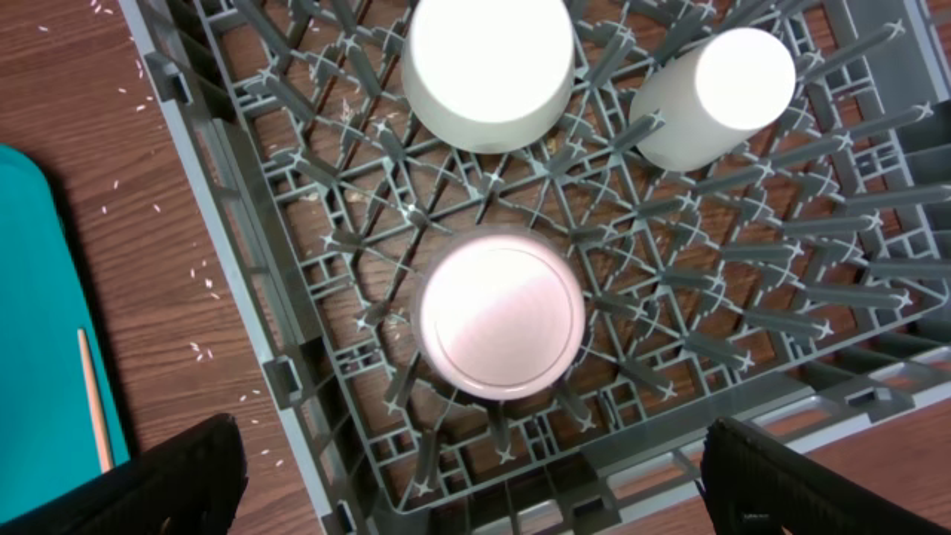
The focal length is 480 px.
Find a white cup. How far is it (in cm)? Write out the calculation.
Position in the image: (721, 91)
Edge pixels: (686, 56), (739, 143)
Apparent span = √((739 − 686)² + (143 − 56)²) = 102 px
True span ≈ 5.8 cm
Depth = focal length × true span ÷ apparent span = 480 × 5.8 ÷ 102 = 27.3 cm
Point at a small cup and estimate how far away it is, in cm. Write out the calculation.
Position in the image: (486, 46)
Edge pixels: (403, 76), (572, 76)
Apparent span = 572 − 403 = 169 px
True span ≈ 10.3 cm
Depth = focal length × true span ÷ apparent span = 480 × 10.3 ÷ 169 = 29.3 cm
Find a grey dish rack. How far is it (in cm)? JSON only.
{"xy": [761, 266], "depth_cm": 37.0}
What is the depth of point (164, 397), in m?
0.375
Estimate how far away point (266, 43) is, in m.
0.347
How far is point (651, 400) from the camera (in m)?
0.372
